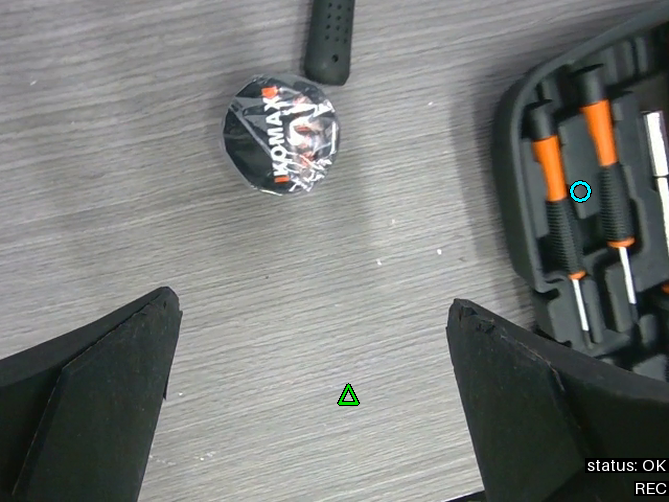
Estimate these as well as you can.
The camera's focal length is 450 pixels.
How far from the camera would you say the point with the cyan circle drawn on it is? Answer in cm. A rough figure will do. The distance from the camera to the point with the cyan circle drawn on it is 23 cm.
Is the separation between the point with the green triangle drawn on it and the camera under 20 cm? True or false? false
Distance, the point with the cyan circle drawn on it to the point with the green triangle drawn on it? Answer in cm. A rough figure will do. As the crow flies, the point with the cyan circle drawn on it to the point with the green triangle drawn on it is 17 cm.
